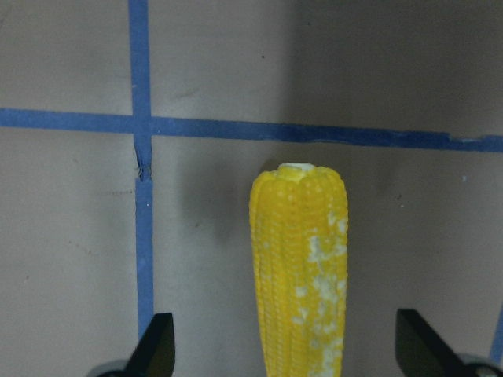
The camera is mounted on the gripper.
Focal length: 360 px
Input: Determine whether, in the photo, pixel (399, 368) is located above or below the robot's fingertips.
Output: below
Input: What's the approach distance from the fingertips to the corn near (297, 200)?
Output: 0.6 centimetres
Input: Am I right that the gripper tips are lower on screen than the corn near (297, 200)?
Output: yes
